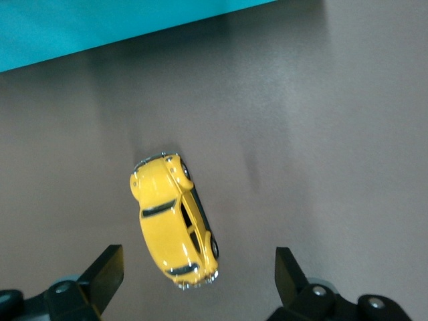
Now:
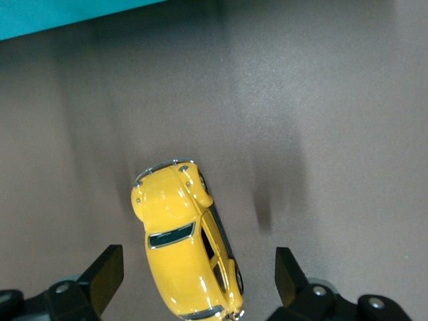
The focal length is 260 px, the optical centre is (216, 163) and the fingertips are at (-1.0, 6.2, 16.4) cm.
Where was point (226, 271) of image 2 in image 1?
[202, 238]
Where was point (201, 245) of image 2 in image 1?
[180, 216]
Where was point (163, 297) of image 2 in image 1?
[152, 254]
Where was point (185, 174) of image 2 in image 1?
[170, 164]
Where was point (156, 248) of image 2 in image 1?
[147, 218]
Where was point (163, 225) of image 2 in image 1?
[153, 201]
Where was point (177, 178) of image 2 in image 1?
[164, 167]
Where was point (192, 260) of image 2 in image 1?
[173, 226]
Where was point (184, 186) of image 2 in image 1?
[169, 173]
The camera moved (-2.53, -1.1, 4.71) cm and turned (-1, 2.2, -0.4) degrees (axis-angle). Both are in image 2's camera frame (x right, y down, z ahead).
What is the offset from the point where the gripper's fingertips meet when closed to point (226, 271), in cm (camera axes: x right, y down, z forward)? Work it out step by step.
In image 1: (202, 238)
Lens distortion: small
With the camera's turn undone = (202, 238) rotated by (1, -2.2, 0.4) degrees = (192, 233)
Shift in y = 233 - 271 = -38 px
Pixels from centre = 233 - 163 = 70 px
Depth = (focal length · move down - pixels from centre · move ahead) / shift = (260 · (-1.1) - 70 · 4.71) / (-38) = (-286 - 329.7) / (-38) = -615.7 / (-38) = 16.2 cm
Right of the camera = (x - centre x) · depth / focal length = (226 - 216) · 16.2 / 260 = 0.6 cm
Down from the camera = (y - centre y) · depth / focal length = (271 - 163) · 16.2 / 260 = 6.7 cm
Offset = (right, down, depth) - fingertips = (0.6, 6.7, 16.2) - (-1.0, 6.2, 16.4) = (1.6, 0.5, -0.2) cm
Would closing now pinch that exact spot? yes
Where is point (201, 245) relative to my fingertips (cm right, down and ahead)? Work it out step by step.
In image 1: (180, 216)
Lens distortion: small
With the camera's turn undone = (180, 216) rotated by (1, -2.2, 0.4) degrees = (170, 211)
Shift in y = 211 - 245 = -34 px
Pixels from centre = 211 - 163 = 48 px
Depth = (focal length · move down - pixels from centre · move ahead) / shift = (260 · (-1.1) - 48 · 4.71) / (-34) = (-286 - 226.08) / (-34) = -512.08 / (-34) = 15.1 cm
Right of the camera = (x - centre x) · depth / focal length = (201 - 216) · 15.1 / 260 = -0.9 cm
Down from the camera = (y - centre y) · depth / focal length = (245 - 163) · 15.1 / 260 = 4.8 cm
Offset = (right, down, depth) - fingertips = (-0.9, 4.8, 15.1) - (-1.0, 6.2, 16.4) = (0.1, -1.4, -1.3) cm
Would closing now pinch that exact spot? maybe
